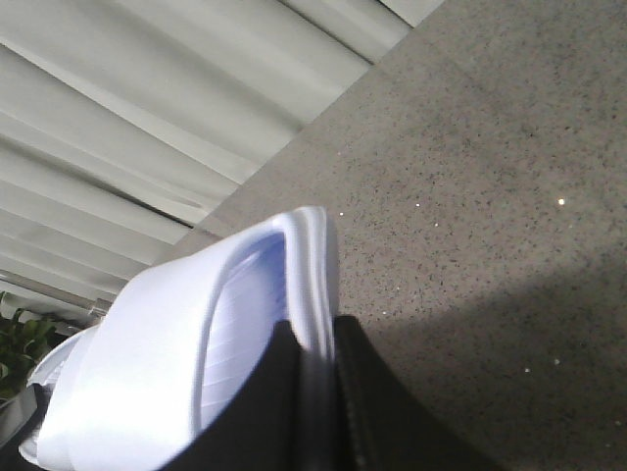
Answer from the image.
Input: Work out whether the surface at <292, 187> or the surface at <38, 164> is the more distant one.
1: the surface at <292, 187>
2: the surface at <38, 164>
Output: 2: the surface at <38, 164>
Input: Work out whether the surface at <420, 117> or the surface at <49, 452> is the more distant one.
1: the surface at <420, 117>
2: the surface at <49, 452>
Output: 1: the surface at <420, 117>
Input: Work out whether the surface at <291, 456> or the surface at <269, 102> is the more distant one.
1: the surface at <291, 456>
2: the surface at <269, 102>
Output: 2: the surface at <269, 102>
